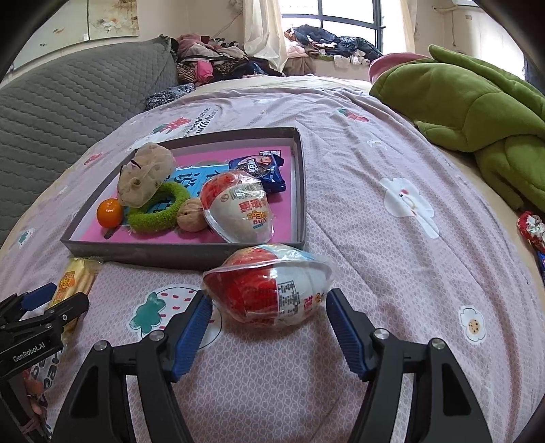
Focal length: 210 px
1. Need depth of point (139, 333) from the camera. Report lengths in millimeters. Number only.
120
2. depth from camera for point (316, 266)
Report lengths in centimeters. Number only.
11.4
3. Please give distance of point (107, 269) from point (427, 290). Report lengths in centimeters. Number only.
29.1
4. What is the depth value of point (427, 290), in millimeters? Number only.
123
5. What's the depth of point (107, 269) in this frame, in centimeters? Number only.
16.6
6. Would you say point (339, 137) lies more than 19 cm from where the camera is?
Yes
